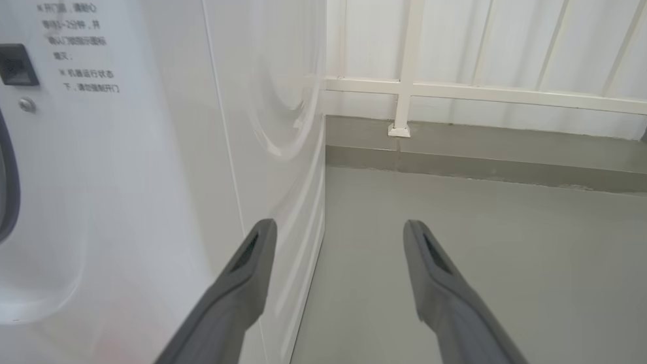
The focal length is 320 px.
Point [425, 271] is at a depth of 8.6 centimeters.
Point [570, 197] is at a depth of 98.4 centimeters.
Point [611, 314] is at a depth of 60.5 centimeters.
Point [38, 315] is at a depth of 29.6 centimeters.
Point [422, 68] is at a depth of 116.7 centimeters.
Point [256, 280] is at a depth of 8.3 centimeters.
